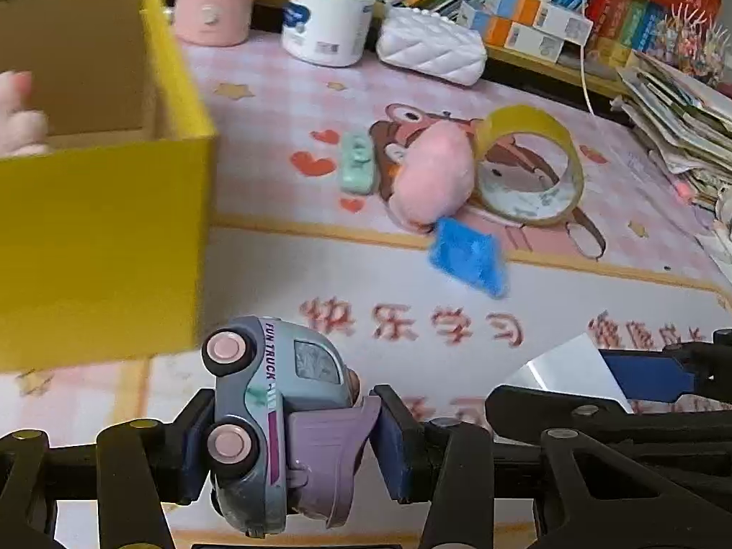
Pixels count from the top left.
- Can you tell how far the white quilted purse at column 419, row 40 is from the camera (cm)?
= 54
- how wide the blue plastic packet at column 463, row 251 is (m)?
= 0.03
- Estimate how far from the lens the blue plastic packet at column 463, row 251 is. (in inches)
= 13
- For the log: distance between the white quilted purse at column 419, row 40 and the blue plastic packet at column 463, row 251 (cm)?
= 32
